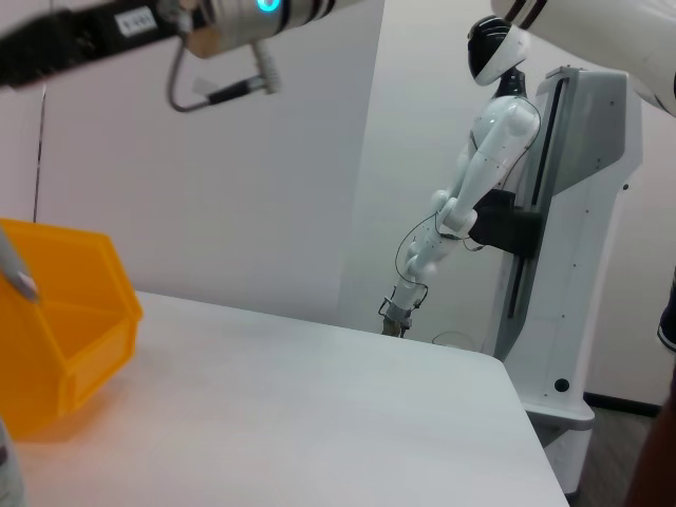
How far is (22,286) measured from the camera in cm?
37.7

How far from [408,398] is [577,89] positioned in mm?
1522

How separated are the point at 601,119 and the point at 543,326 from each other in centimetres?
62.2

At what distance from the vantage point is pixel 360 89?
772 mm

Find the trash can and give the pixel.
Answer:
(58,329)

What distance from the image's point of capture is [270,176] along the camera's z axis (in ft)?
2.605

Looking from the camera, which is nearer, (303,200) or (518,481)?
(518,481)

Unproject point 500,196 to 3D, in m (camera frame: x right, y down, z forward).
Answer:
(0.514, -0.180, 1.961)

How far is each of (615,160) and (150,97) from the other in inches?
57.30

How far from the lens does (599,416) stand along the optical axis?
2670 mm

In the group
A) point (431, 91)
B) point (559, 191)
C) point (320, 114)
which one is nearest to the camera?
point (320, 114)

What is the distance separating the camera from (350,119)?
778 millimetres

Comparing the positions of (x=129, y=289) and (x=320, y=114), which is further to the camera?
(x=320, y=114)

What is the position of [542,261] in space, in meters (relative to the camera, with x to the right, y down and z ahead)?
(0.629, 0.015, 1.925)

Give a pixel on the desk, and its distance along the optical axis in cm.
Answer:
[318,424], 50.5 cm

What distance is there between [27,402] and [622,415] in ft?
9.116

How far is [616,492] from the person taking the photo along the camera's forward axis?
2047 millimetres

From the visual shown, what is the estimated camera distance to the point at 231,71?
77.7 cm

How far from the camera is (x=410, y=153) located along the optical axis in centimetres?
247.0
